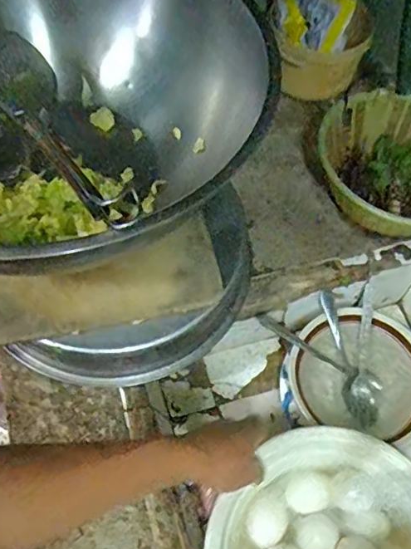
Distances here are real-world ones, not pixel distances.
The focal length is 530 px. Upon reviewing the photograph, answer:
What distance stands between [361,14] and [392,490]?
0.59 meters

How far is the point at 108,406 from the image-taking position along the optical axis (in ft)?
1.80

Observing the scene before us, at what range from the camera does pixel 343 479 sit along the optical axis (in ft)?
1.88

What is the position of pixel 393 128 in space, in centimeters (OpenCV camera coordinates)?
(24.6, -19.1, 69.3)

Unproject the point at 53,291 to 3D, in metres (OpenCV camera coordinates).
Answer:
(-0.149, 0.016, 0.521)

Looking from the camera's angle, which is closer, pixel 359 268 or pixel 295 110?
pixel 359 268

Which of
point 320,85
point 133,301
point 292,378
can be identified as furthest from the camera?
point 320,85

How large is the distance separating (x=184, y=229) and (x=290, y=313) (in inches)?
8.48

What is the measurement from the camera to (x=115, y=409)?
0.55m

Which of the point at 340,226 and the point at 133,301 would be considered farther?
the point at 340,226

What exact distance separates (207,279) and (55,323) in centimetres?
15.3

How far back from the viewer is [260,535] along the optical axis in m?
0.56

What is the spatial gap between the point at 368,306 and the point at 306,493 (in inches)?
9.29

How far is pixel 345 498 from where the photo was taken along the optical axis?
570 mm

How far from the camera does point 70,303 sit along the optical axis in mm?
519

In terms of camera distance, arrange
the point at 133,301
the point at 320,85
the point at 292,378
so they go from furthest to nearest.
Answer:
1. the point at 320,85
2. the point at 292,378
3. the point at 133,301

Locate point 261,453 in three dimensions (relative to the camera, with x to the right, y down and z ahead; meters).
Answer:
(0.059, 0.188, 0.555)

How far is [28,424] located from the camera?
53.6cm

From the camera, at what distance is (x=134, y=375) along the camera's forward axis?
1.823 feet

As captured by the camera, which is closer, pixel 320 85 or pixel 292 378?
pixel 292 378

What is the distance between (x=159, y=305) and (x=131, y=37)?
27.8 centimetres

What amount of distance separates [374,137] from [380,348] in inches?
10.92

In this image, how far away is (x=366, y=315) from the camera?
660 mm
